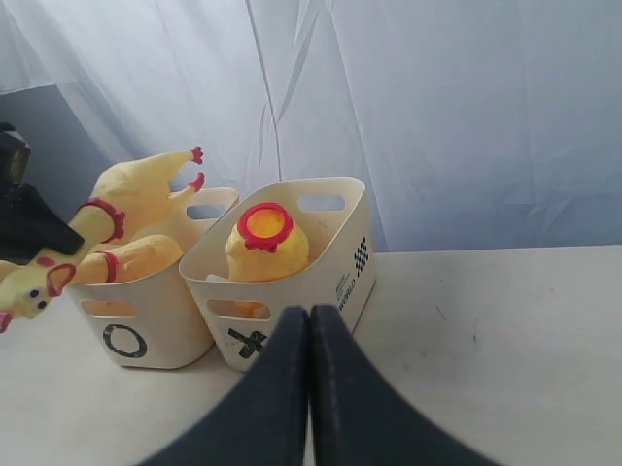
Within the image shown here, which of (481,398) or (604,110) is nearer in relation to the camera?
(481,398)

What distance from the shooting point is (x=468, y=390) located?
0.469 m

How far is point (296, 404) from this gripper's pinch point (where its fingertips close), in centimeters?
4.3

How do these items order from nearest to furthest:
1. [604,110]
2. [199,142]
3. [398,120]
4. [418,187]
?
[604,110]
[398,120]
[418,187]
[199,142]

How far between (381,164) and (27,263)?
20.99 inches

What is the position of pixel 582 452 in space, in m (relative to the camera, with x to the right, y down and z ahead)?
(0.221, 0.194, 0.389)

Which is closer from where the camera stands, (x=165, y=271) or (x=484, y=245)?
(x=165, y=271)

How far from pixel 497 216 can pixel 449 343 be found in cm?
30.9

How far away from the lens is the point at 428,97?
0.707 metres

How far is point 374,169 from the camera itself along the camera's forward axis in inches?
31.59

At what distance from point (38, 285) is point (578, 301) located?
55.1 centimetres

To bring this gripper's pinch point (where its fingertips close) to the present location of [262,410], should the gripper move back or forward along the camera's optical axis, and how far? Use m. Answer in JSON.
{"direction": "back", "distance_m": 0.047}

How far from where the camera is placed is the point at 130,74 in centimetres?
89.2

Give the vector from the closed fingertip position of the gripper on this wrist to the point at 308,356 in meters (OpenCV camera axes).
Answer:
(0.000, -0.004, -0.026)

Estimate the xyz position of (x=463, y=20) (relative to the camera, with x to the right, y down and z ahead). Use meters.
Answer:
(0.203, -0.253, 0.637)

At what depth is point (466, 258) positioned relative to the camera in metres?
0.664

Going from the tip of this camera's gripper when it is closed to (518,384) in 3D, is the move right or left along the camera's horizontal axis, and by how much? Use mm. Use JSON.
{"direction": "right", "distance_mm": 200}

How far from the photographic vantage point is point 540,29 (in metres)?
0.610

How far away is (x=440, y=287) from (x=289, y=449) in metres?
0.586

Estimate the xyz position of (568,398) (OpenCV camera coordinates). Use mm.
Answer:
(233, 168, 435)

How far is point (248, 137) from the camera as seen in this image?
33.92 inches

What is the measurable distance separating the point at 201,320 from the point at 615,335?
0.453m

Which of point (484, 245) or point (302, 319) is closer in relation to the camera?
point (302, 319)

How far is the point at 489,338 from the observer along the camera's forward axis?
523 millimetres

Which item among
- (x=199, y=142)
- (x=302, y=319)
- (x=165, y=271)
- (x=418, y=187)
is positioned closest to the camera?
(x=302, y=319)

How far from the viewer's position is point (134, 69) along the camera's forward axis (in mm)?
882
